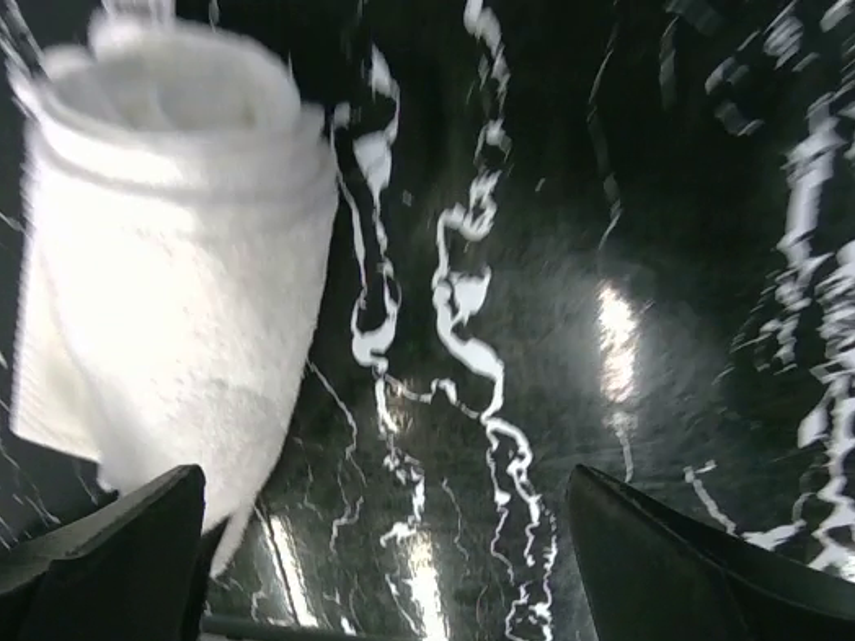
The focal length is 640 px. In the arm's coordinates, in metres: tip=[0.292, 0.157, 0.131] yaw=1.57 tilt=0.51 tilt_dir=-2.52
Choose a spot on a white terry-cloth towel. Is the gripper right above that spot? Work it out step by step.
White terry-cloth towel: at (180, 194)
Where the gripper would land: (482, 313)
Error right in the image: about -0.077 m
Error up in the image: about 0.055 m
Image right, in the arm's axes = (cos(yaw), sin(yaw)) = (cos(1.57), sin(1.57)) = (0.001, 1.000)
Image up, in the arm's axes = (-sin(yaw), cos(yaw)) = (-1.000, 0.001)
Move = error right * image right + error up * image up = -0.077 * (0.001, 1.000) + 0.055 * (-1.000, 0.001) = (-0.055, -0.077) m
Target = tip + move = (0.292, 0.157) + (-0.055, -0.077) = (0.237, 0.080) m
Length of the move = sqrt((-0.055)^2 + (-0.077)^2) = 0.095 m
Lined up (within 0.02 m)? 0.095 >= 0.02, so no
